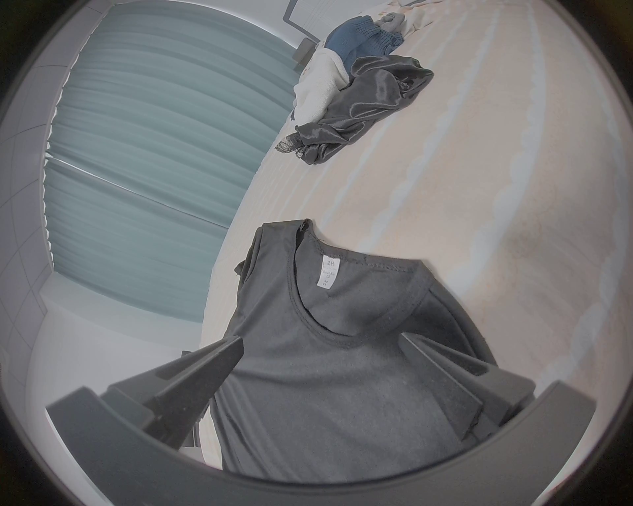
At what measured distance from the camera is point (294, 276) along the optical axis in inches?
8.03

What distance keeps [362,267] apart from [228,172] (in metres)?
1.57

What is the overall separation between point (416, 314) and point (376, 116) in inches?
8.95

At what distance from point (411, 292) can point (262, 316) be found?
8.66 inches

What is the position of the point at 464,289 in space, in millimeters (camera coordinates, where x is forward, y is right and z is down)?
(77, 83, 20)

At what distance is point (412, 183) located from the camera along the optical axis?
0.12 meters

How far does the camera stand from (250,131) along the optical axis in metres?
1.17

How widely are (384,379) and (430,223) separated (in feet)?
0.36

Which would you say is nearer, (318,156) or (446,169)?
(446,169)

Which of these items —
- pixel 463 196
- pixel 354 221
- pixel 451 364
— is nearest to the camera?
pixel 451 364

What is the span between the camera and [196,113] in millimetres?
943

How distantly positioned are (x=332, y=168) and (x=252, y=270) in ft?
0.79

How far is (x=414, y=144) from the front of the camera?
0.13m

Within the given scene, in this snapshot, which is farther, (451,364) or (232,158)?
(232,158)

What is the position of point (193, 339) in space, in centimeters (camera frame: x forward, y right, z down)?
(190.2, -169.3, 118.2)

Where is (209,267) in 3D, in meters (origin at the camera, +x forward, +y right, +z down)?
(1.740, -1.204, 0.160)

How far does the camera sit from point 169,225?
1343 mm

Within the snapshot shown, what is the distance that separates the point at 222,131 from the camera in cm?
110.1

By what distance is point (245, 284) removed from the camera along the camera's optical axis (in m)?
0.34

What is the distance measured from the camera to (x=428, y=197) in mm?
111

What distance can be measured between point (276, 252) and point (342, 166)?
16.0 centimetres

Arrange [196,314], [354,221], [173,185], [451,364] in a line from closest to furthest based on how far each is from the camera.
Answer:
1. [451,364]
2. [354,221]
3. [173,185]
4. [196,314]
